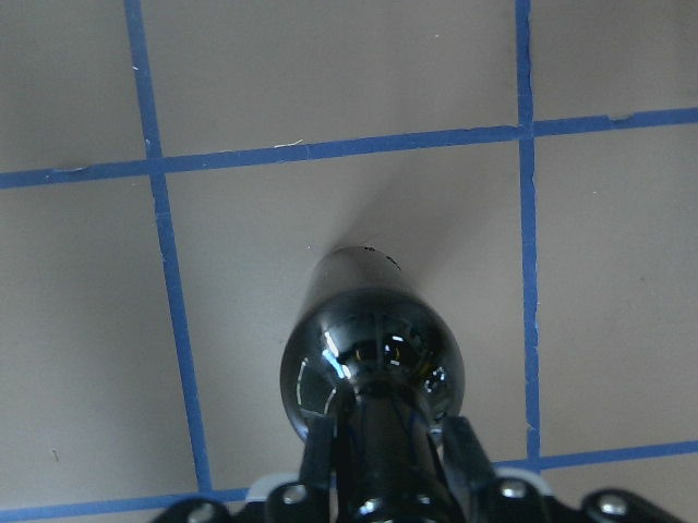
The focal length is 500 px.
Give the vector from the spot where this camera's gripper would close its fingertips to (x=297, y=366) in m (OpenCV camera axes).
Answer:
(-0.032, -0.020, 0.027)

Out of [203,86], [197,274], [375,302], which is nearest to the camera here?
[375,302]

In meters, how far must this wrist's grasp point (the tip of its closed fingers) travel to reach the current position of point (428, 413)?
0.016

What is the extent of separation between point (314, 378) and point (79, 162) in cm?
24.2

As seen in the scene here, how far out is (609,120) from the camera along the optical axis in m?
0.330

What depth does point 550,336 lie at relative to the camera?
354 mm

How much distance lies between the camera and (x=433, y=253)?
0.342 metres

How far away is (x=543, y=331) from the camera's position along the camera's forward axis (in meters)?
0.354

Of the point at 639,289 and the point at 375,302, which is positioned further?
the point at 639,289

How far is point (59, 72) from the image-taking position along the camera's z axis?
1.034 feet

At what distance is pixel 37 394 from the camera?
352 millimetres

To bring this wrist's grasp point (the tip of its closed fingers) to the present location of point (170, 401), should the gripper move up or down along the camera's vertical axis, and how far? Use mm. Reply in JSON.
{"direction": "down", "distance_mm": 41}

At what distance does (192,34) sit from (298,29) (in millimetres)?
66

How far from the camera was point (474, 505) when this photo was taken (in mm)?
108

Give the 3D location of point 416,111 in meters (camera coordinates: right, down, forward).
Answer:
(0.039, -0.095, 0.325)

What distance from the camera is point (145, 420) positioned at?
358 millimetres

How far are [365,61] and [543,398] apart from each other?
0.263m

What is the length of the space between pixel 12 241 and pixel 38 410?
0.121 m

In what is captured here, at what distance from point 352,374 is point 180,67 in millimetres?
241

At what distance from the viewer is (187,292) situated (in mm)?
342

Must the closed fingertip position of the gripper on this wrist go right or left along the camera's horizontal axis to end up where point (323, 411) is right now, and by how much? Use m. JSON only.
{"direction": "left", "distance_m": 0.022}

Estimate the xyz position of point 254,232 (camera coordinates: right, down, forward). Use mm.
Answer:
(-67, -17, 336)

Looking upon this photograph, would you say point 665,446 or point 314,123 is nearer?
point 314,123

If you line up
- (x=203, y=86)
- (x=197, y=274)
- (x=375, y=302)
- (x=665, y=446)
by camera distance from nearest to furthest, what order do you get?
1. (x=375, y=302)
2. (x=203, y=86)
3. (x=197, y=274)
4. (x=665, y=446)

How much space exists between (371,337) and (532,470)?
262mm

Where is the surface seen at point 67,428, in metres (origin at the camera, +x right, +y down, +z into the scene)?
(-0.205, 0.122, 0.357)
